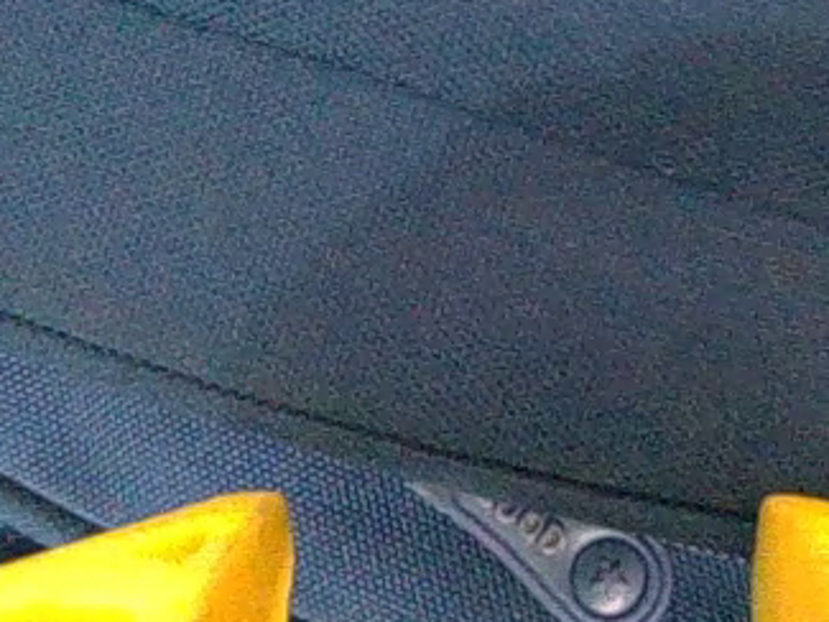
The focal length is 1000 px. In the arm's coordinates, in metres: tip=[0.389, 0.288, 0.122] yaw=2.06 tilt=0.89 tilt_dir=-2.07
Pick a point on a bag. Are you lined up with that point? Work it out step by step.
Bag: at (470, 151)
Going straight down, the gripper lands at: (606, 528)
Gap right in the image: about -0.006 m
Gap up in the image: about 0.040 m
Image right, in the arm's axes = (cos(yaw), sin(yaw)) = (cos(2.06), sin(2.06)) = (-0.470, 0.883)
Image up, in the arm's axes = (-sin(yaw), cos(yaw)) = (-0.883, -0.470)
Move = gap right * image right + gap up * image up = -0.006 * (-0.470, 0.883) + 0.040 * (-0.883, -0.470) = (-0.033, -0.024) m
Target = tip + move = (0.389, 0.288) + (-0.033, -0.024) = (0.356, 0.264) m
Distance to move = sqrt((-0.033)^2 + (-0.024)^2) = 0.041 m
Lined up (within 0.02 m)? 0.041 >= 0.02, so no
